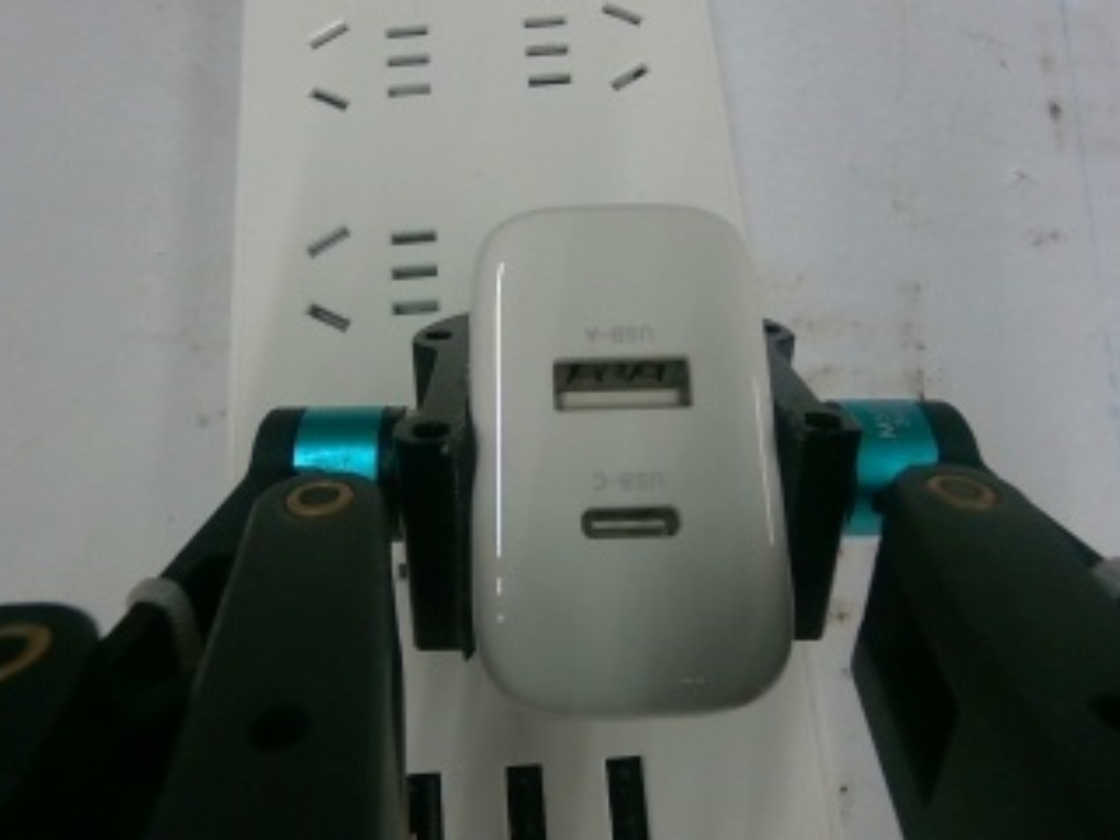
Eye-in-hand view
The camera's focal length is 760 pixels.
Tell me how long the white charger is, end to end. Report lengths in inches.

2.5 in

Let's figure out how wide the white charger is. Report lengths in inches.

1.4 in

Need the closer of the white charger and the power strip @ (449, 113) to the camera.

the white charger

